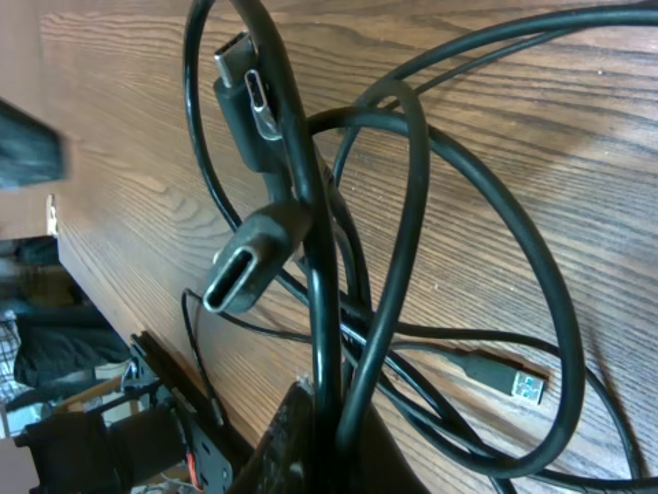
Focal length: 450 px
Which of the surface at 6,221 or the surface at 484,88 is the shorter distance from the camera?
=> surface at 484,88
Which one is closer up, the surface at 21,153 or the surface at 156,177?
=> surface at 21,153
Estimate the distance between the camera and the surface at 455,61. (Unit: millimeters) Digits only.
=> 214
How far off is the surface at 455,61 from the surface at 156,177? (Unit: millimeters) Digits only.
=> 366
